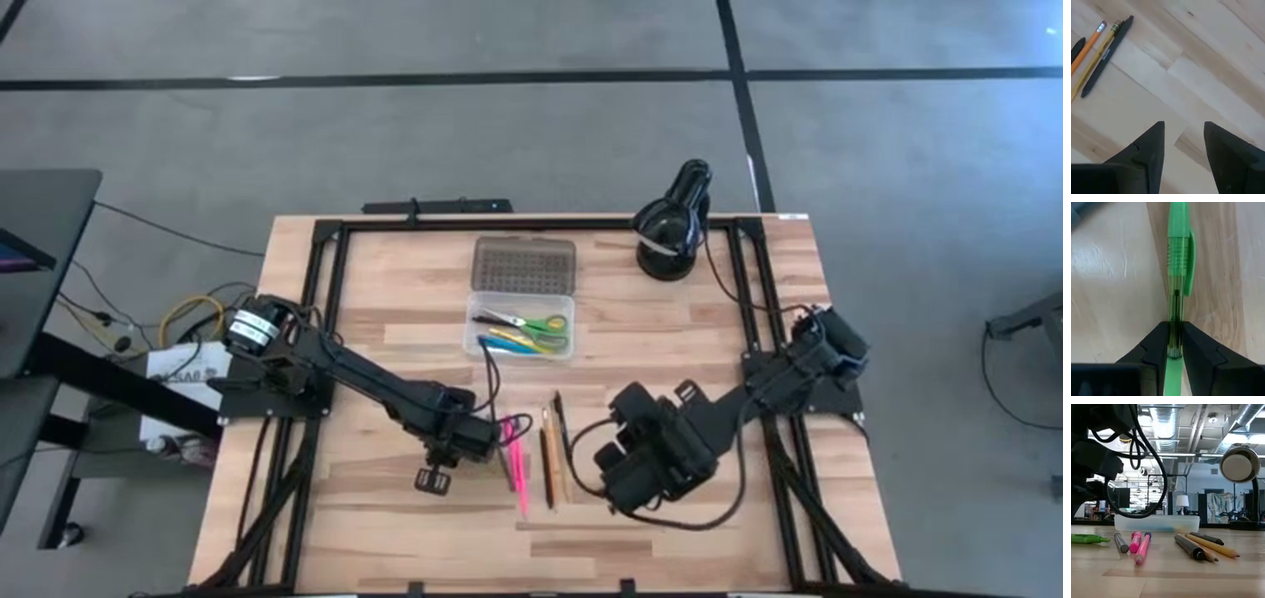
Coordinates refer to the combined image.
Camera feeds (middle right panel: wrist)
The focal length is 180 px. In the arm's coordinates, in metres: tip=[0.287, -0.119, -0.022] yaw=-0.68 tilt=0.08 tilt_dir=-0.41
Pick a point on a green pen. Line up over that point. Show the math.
Green pen: pixel (1178, 250)
Where the gripper would land: (1175, 331)
Gap right in the picture ≈ -0.002 m
Gap up in the picture ≈ 0.050 m
Picture right, in the arm's axes = (cos(yaw), sin(yaw)) = (cos(-0.68), sin(-0.68)) = (0.778, -0.629)
Picture up, in the arm's axes = (-sin(yaw), cos(yaw)) = (0.629, 0.778)
Move = gap right · picture right + gap up · picture up = -0.002 · (0.778, -0.629) + 0.050 · (0.629, 0.778) = (0.030, 0.040) m
New position = tip + move = (0.287, -0.119) + (0.030, 0.040) = (0.317, -0.079) m
Distance to move = √(0.030² + 0.040²) = 0.050 m
Lined up to begin with (within 0.02 m)? 0.050 ≥ 0.02, so no
